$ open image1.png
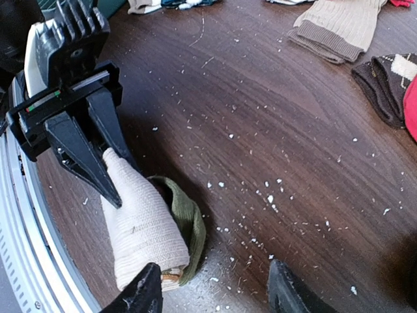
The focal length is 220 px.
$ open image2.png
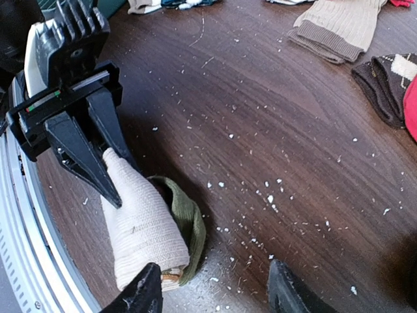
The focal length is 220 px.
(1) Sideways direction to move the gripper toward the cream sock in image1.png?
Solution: left
